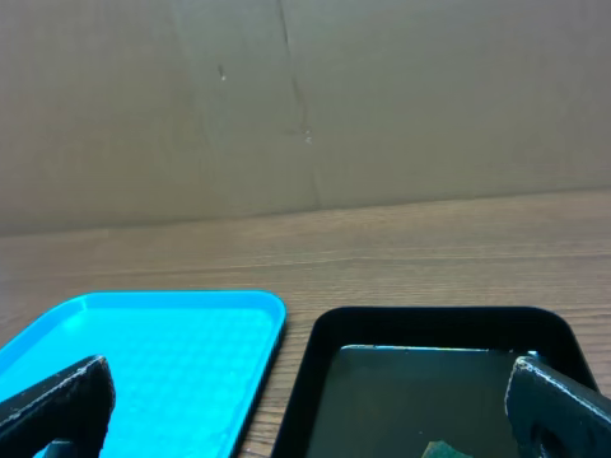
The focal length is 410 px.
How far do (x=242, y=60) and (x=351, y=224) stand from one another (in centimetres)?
27.4

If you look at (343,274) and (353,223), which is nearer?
(343,274)

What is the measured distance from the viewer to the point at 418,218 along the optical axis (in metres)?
0.57

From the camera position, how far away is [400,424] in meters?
0.28

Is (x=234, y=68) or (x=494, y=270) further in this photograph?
(x=234, y=68)

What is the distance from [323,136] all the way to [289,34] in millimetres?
143

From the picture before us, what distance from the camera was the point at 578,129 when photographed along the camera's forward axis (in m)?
0.52

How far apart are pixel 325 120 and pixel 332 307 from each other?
11.22 inches

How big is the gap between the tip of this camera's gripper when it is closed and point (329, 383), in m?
0.25

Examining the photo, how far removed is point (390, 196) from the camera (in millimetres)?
623

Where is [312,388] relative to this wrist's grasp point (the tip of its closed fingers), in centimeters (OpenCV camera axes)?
(0.5, 8.3, 21.0)

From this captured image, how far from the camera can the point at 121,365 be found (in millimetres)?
397

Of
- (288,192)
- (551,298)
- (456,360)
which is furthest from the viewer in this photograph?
(288,192)

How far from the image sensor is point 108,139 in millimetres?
677

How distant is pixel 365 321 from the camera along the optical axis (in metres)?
0.34

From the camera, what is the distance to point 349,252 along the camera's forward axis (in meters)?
0.52

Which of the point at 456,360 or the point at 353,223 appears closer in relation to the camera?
the point at 456,360

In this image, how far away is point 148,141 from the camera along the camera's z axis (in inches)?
26.04

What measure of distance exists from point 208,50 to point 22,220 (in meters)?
0.54

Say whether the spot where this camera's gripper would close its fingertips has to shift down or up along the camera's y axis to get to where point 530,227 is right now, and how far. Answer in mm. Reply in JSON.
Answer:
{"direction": "up", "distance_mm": 37}

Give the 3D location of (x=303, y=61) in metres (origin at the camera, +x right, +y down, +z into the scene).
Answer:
(-0.002, -0.225, 0.553)

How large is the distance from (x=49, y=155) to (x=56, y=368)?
17.96 inches

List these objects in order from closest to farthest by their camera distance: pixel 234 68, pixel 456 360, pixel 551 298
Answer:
pixel 456 360
pixel 551 298
pixel 234 68

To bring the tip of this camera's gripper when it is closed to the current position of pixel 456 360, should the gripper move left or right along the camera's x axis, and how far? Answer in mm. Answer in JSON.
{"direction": "right", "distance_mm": 118}

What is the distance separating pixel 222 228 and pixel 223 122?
16.5 cm

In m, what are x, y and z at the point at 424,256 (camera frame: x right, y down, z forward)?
(0.138, 0.032, 0.479)

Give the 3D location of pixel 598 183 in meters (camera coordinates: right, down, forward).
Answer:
(0.397, -0.061, 0.550)
